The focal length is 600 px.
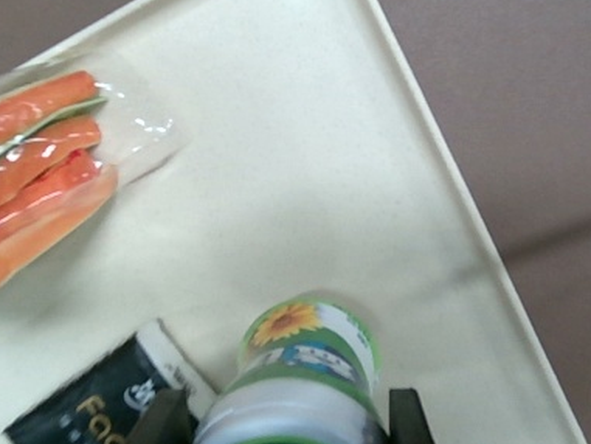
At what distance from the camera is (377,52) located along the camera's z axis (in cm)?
22.8

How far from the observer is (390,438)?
143 mm

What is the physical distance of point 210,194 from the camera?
0.25 meters

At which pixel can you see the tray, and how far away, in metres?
(340, 100), 0.233 metres

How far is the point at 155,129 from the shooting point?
0.800 ft

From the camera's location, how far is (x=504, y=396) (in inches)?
9.64

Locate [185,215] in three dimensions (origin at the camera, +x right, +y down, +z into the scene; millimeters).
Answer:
(-45, -3, 250)

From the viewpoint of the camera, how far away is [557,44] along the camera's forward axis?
0.724 feet

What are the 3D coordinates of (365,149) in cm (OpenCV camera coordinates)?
(2.8, -2.9, 23.5)

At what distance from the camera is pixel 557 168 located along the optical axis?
229 mm

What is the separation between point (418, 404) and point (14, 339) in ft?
0.67

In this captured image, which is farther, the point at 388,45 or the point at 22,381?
the point at 22,381

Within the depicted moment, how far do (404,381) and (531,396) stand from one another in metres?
0.05

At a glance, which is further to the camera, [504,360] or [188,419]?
[504,360]

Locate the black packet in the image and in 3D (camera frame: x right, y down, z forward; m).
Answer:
(82,416), at (-0.083, 0.076, 0.239)

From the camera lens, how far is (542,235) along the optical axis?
9.20 inches

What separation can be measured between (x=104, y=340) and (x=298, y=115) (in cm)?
12.8

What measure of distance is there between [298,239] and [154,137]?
0.235 ft

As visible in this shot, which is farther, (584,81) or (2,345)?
(2,345)
